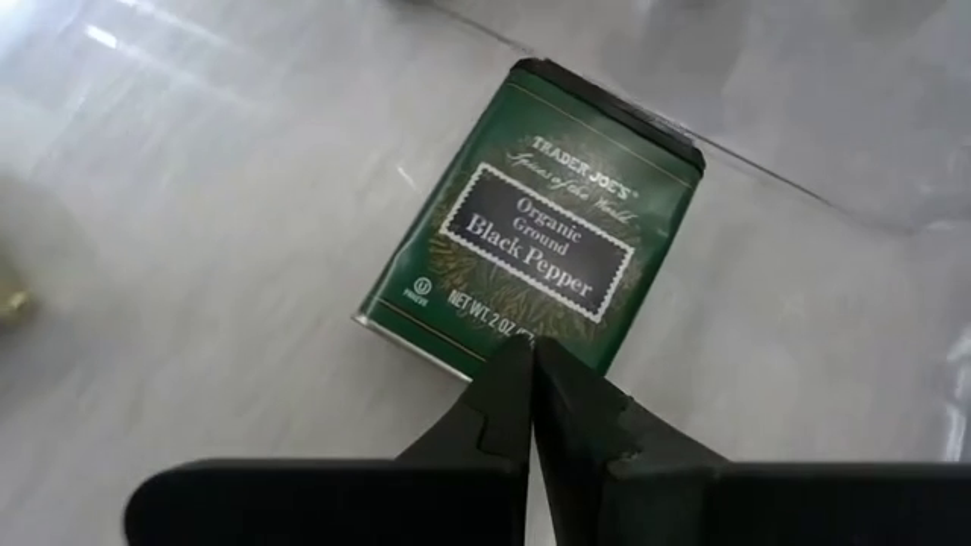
the green black-pepper tin width (real) = 1.9 inches
est. length of the green black-pepper tin = 2.8 inches
